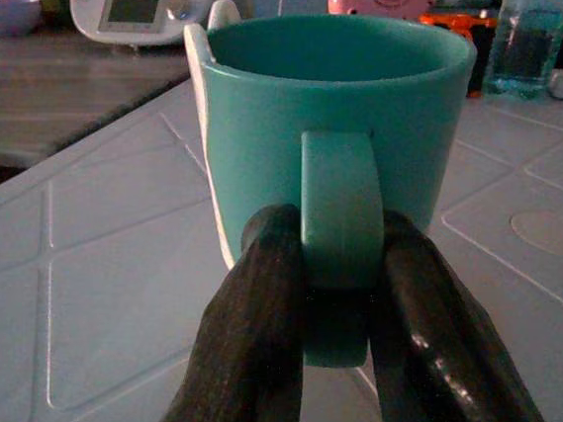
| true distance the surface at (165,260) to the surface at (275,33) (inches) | 5 |
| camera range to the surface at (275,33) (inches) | 6 |
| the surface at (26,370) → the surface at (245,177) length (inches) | 5 |
